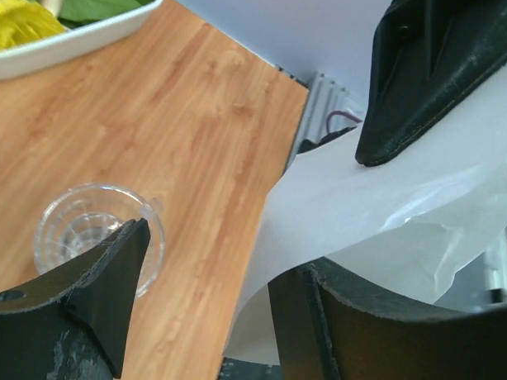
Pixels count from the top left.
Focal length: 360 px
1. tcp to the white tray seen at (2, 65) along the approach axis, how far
0.324 m
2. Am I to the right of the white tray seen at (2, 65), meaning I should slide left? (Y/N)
Y
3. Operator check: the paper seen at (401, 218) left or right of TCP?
Right
